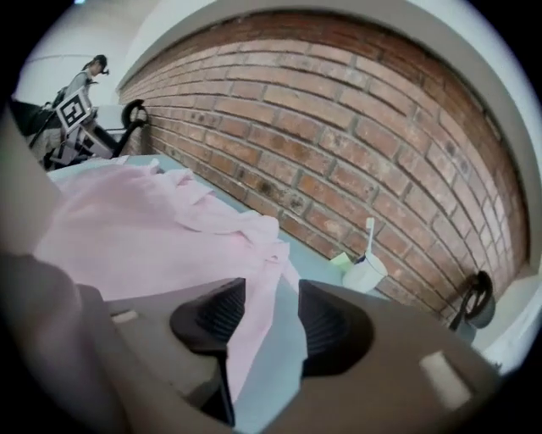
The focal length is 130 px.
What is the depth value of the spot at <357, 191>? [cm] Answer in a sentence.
The z-distance from the camera to the spot at <357, 191> is 26 centimetres.
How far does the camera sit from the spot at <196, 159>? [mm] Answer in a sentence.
The spot at <196, 159> sits 428 millimetres from the camera.
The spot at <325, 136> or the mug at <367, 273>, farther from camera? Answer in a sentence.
Comparing the mug at <367, 273> and the spot at <325, 136>, the more distant object is the spot at <325, 136>.
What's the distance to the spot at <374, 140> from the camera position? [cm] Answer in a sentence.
The z-distance from the camera to the spot at <374, 140> is 21 centimetres.
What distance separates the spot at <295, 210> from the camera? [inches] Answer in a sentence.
The spot at <295, 210> lies at roughly 13 inches from the camera.
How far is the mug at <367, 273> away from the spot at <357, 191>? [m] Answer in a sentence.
The mug at <367, 273> and the spot at <357, 191> are 0.18 metres apart.
